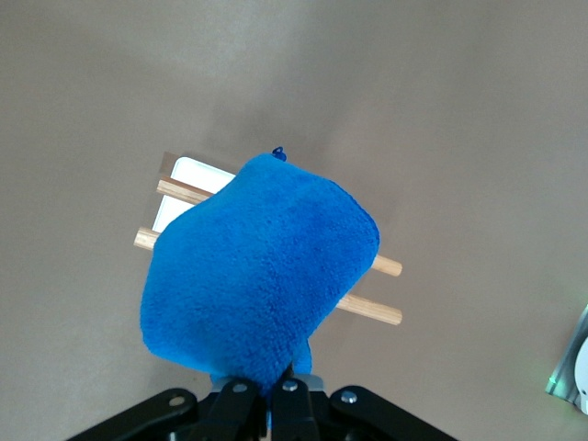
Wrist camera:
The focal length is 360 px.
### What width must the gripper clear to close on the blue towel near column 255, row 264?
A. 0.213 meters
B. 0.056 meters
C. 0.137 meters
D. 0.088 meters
D

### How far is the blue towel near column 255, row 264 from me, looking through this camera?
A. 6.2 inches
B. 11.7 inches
A

